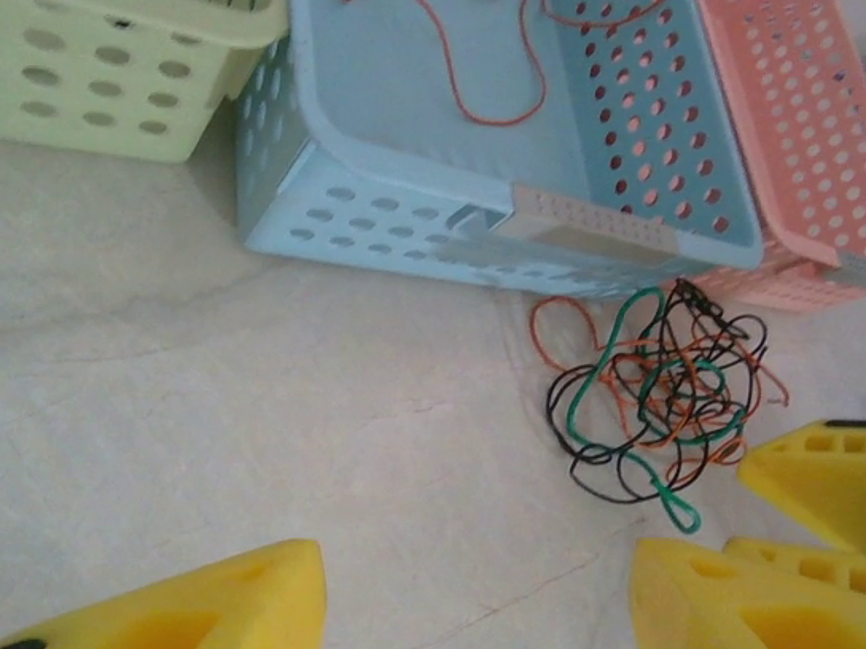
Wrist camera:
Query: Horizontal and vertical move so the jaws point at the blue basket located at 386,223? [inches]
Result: left by 1.1 in, then up by 0.6 in
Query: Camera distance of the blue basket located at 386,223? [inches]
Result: 8.0 in
